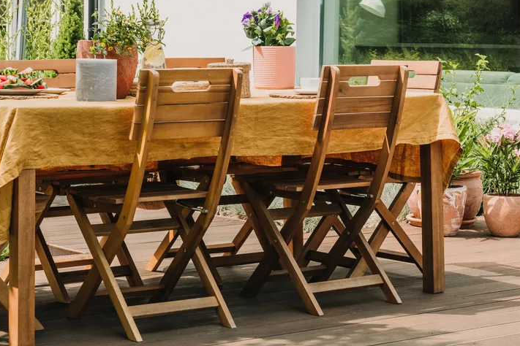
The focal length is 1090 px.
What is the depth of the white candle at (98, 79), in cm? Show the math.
Endpoints: (96, 58), (96, 101)
True size ≈ 16.1 cm
Apparent size = 101 - 58 = 43 px
Depth = focal length × true size / apparent size = 1090 × 16.1 / 43 = 408.1 cm
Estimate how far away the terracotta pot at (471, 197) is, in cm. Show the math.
Endpoints: (466, 169), (469, 223)
True size ≈ 32.6 cm
Apparent size = √((469 - 466)² + (223 - 169)²) = 54 px
Depth = focal length × true size / apparent size = 1090 × 32.6 / 54 = 658.0 cm
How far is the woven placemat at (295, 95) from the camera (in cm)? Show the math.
Endpoints: (269, 94), (317, 95)
True size ≈ 20.5 cm
Apparent size = √((317 - 269)² + (95 - 94)²) = 48 px
Depth = focal length × true size / apparent size = 1090 × 20.5 / 48 = 465.5 cm
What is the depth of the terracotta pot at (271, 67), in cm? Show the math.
Endpoints: (273, 45), (273, 89)
True size ≈ 20.3 cm
Apparent size = 89 - 45 = 44 px
Depth = focal length × true size / apparent size = 1090 × 20.3 / 44 = 502.9 cm
